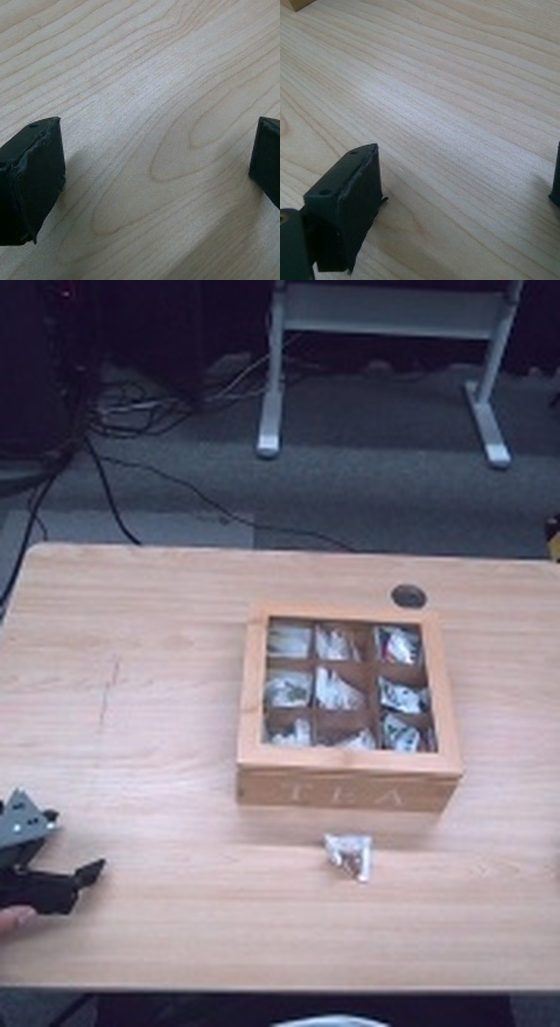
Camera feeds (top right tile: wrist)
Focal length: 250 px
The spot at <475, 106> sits 12.4 centimetres from the camera.
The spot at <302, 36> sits 16.2 centimetres from the camera.
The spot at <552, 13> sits 15.5 centimetres from the camera.
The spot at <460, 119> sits 12.1 centimetres from the camera.
